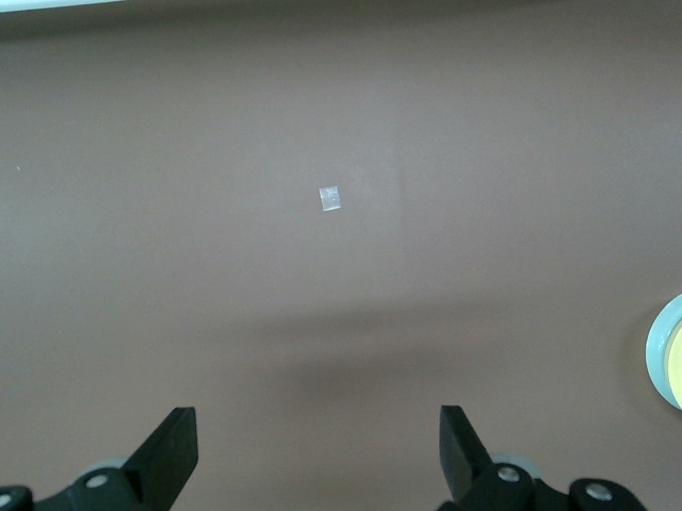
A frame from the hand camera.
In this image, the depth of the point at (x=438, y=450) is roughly 563 millimetres.
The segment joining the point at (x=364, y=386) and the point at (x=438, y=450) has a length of 135 millimetres.
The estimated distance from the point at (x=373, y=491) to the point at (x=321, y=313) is 259 millimetres.
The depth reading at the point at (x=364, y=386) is 560 millimetres.
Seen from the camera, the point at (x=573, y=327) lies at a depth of 550 millimetres.
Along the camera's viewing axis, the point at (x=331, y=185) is 547 millimetres out.
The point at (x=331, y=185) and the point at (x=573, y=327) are 375 millimetres apart.
